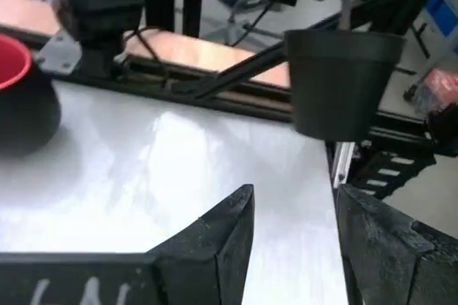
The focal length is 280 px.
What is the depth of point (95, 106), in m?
0.391
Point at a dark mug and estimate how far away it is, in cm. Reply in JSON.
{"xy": [23, 100], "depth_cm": 26.9}
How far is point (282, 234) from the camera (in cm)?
35.2
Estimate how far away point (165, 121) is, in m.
0.409
